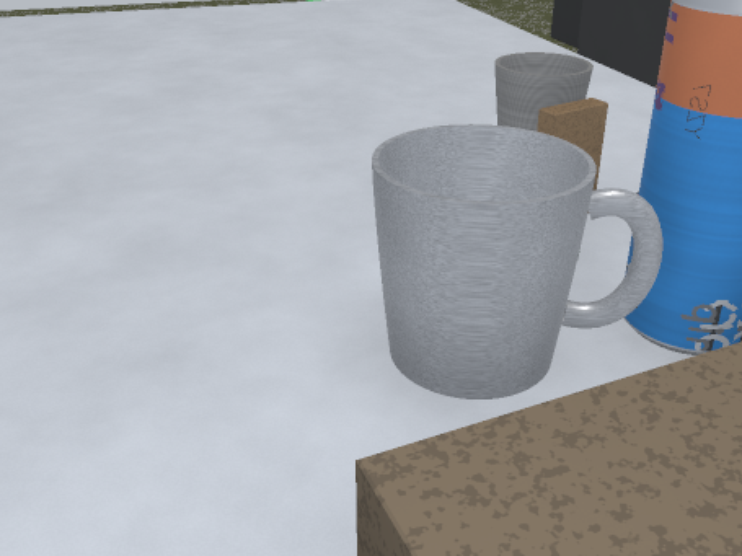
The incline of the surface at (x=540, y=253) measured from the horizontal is 86°.
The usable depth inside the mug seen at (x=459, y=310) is 7.1 centimetres.
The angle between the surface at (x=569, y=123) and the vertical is 0°.
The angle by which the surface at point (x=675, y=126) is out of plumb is 0°.
